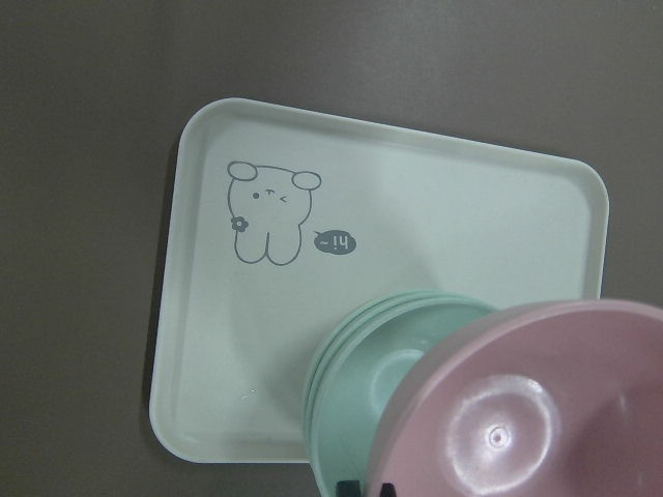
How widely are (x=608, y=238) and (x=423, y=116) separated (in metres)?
0.178

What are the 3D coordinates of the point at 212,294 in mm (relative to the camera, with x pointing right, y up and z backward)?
(-74, -27, -299)

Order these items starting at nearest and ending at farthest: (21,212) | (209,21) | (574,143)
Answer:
(21,212)
(209,21)
(574,143)

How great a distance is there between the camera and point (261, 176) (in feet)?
1.000

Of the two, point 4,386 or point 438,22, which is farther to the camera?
point 438,22

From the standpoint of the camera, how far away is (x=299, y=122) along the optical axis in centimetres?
30.8

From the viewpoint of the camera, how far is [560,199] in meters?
0.360

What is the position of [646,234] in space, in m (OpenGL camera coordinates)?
(0.251, 0.013, -0.382)

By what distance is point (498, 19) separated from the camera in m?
0.345

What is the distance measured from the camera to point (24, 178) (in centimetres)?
27.3

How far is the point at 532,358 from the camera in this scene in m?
0.203

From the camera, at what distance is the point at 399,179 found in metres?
0.328

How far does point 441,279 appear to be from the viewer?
338 mm

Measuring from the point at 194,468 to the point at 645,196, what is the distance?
388 mm

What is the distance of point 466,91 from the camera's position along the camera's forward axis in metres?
0.340

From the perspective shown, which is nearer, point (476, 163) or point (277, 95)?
point (277, 95)

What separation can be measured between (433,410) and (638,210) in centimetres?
28.2

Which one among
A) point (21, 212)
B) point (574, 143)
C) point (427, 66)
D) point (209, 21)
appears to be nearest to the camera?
point (21, 212)

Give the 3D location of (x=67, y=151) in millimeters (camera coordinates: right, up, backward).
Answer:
(-153, 58, -278)

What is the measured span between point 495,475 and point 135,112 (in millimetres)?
275

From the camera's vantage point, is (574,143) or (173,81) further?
(574,143)

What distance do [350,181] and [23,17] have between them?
212mm

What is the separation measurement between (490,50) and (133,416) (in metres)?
0.341
